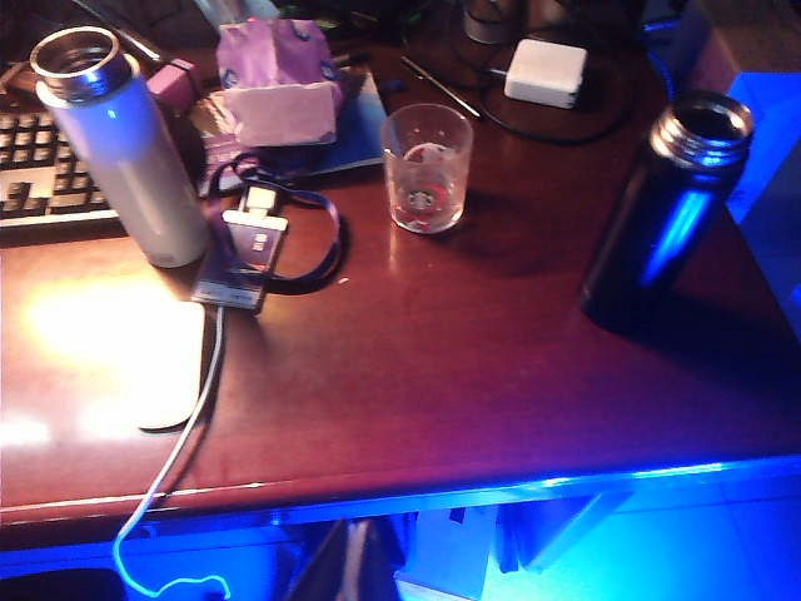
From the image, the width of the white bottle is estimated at 0.065 m.
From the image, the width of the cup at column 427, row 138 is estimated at 0.072 m.
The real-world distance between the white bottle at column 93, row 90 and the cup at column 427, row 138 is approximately 0.267 m.
